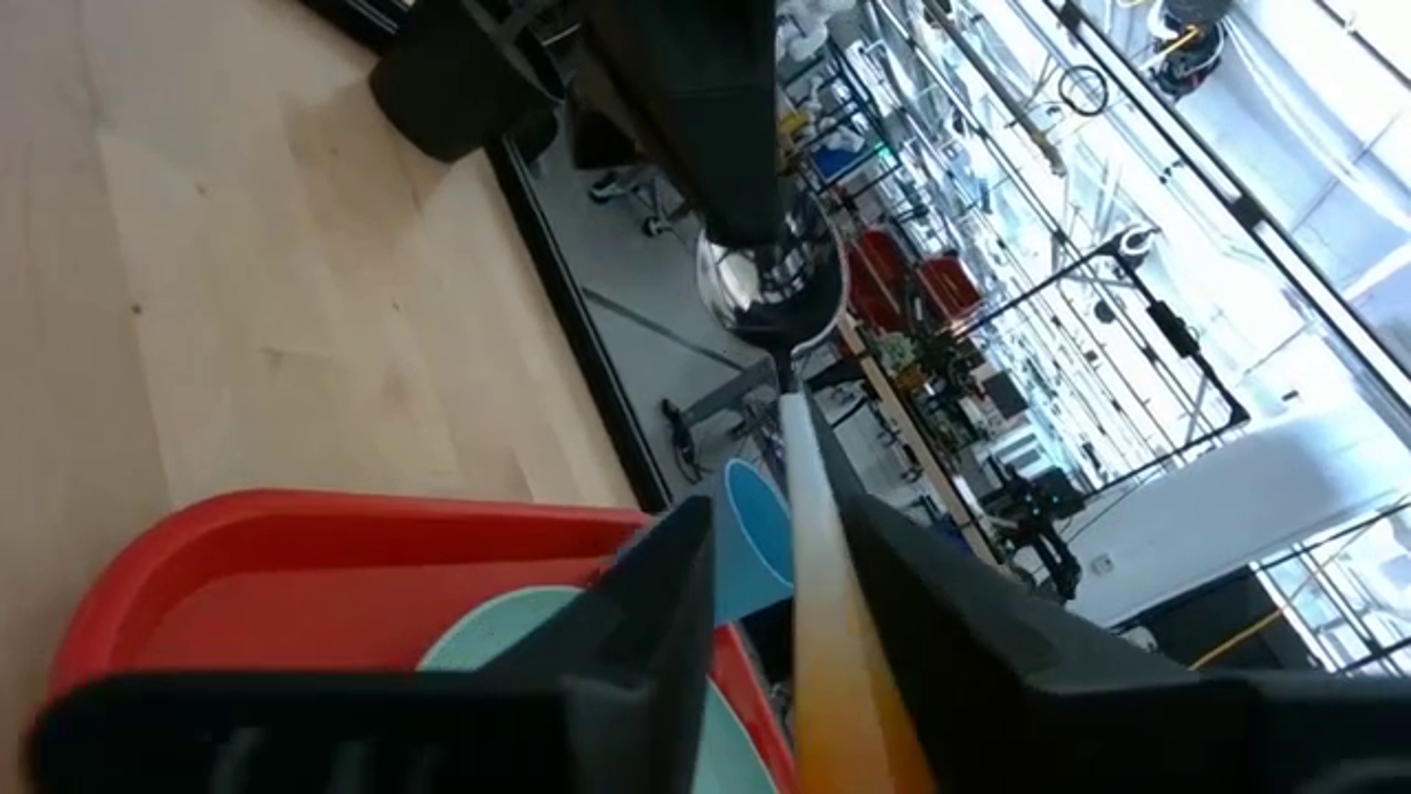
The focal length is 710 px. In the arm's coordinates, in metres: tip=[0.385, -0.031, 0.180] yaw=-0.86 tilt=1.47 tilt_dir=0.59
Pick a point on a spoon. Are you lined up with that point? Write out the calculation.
Spoon: at (772, 287)
Going straight down, the gripper lands: below the image
Offset right in the image ≈ -0.009 m
Offset up in the image ≈ 0.058 m
Image right, in the arm's axes = (cos(yaw), sin(yaw)) = (cos(-0.86), sin(-0.86)) = (0.652, -0.758)
Image up, in the arm's axes = (-sin(yaw), cos(yaw)) = (0.758, 0.652)
Move = offset right · image right + offset up · image up = -0.009 · (0.652, -0.758) + 0.058 · (0.758, 0.652) = (0.038, 0.045) m
New position = tip + move = (0.385, -0.031) + (0.038, 0.045) = (0.423, 0.014) m
Distance to move = √(0.038² + 0.045²) = 0.059 m
Lined up (within 0.02 m)? 0.059 ≥ 0.02, so no
